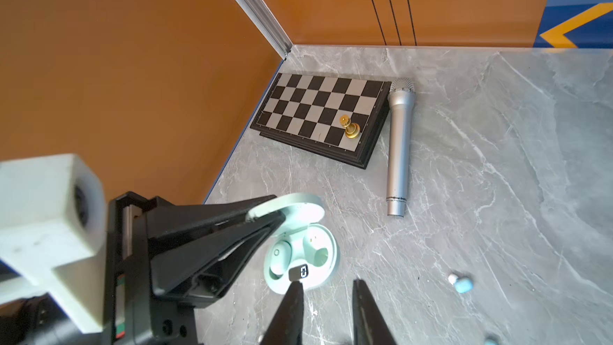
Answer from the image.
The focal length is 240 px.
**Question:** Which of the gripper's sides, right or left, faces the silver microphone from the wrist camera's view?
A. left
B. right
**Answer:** B

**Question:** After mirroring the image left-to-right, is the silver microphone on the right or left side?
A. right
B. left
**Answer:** B

